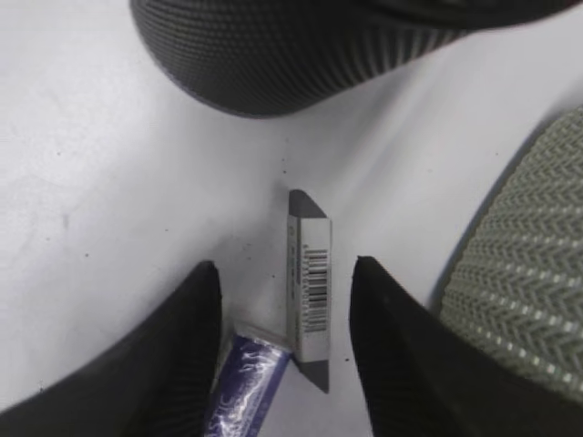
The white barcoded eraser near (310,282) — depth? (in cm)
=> 14.2 cm
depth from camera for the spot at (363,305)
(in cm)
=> 10.6 cm
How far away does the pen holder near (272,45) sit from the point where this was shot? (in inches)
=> 2.9 in
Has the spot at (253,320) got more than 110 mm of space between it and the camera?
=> yep
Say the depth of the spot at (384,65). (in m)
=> 0.080 m
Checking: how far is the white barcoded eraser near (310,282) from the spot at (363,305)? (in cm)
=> 3.8 cm
